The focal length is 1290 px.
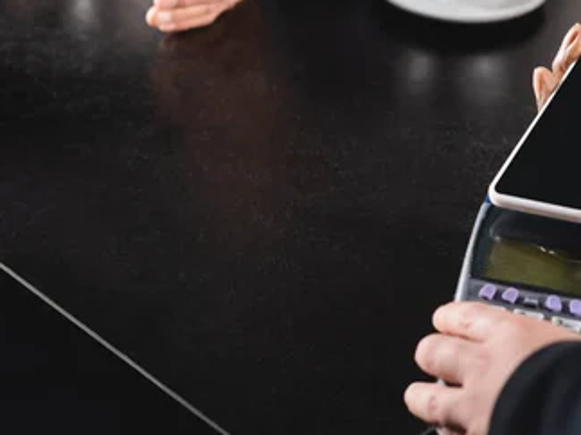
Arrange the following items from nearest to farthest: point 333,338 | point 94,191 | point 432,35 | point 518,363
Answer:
1. point 518,363
2. point 333,338
3. point 94,191
4. point 432,35

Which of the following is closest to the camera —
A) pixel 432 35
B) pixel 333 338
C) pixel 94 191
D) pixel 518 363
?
pixel 518 363

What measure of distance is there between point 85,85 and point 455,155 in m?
0.33

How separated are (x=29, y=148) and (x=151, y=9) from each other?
233mm

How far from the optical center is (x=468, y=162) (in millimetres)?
1021

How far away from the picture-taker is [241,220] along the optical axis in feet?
3.13

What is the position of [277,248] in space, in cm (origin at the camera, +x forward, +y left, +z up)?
(92, 1, -2)

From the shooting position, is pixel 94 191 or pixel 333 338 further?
pixel 94 191

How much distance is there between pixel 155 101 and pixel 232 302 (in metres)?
0.30

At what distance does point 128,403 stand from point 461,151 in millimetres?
367

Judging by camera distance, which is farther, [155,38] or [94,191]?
[155,38]

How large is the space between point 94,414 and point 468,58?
20.9 inches

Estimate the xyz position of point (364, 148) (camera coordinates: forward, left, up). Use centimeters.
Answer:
(104, -6, 6)

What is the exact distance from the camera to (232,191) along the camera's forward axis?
38.8 inches

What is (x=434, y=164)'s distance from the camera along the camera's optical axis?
1.02 meters

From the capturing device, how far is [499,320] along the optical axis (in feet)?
2.37

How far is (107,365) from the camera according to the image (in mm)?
834

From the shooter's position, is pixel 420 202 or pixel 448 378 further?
pixel 420 202

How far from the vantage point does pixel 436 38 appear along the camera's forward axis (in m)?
1.20

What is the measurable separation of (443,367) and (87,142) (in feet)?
1.41

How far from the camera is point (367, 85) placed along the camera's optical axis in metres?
1.13

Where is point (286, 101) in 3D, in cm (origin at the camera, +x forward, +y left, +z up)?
(111, 0, 10)

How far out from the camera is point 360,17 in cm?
124
